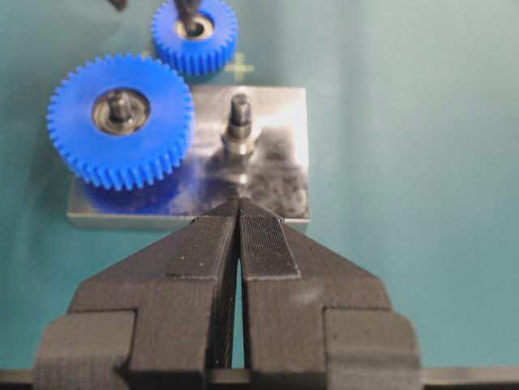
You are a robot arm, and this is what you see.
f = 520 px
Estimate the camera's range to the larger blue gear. Roughly 28.0 cm.
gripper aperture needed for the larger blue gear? Roughly 7.9 cm.
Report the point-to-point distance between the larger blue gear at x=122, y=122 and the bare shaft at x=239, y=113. Roughly 6.5 cm.
